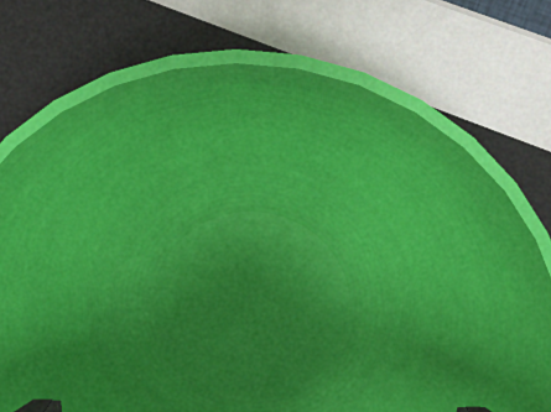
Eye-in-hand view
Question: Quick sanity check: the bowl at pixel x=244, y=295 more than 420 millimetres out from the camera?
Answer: No.

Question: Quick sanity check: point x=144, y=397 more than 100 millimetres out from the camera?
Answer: Yes.

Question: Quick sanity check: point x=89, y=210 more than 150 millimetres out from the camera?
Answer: Yes.

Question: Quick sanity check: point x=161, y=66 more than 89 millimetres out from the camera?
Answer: Yes.

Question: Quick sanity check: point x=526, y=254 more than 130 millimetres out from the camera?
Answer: Yes.

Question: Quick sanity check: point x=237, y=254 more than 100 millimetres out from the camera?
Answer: Yes.

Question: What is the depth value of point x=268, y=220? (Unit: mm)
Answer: Estimated at 223 millimetres.

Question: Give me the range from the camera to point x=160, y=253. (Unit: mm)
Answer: Around 225 millimetres.

